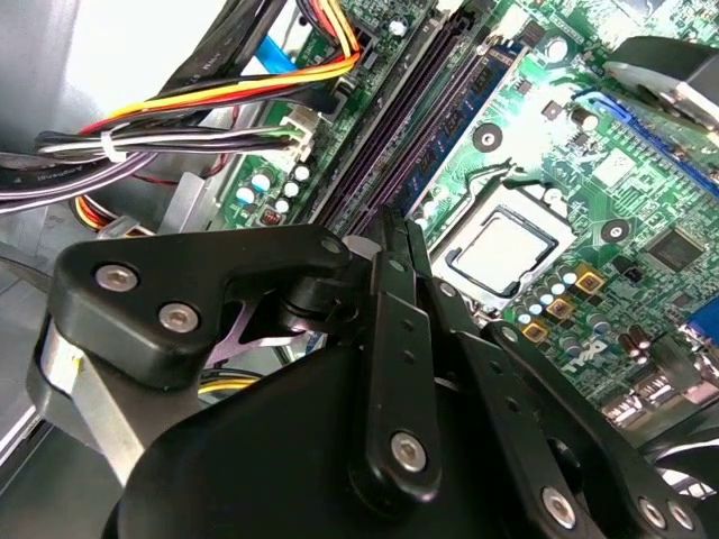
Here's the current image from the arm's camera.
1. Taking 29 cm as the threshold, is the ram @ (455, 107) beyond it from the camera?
No
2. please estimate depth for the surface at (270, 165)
19.0 cm
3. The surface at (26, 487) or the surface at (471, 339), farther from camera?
The surface at (26, 487)
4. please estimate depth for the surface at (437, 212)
19.9 cm
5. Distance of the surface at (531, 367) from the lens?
11.3 cm
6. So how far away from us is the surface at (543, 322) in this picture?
22.5 cm
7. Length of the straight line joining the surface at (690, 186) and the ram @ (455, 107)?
10.8 cm
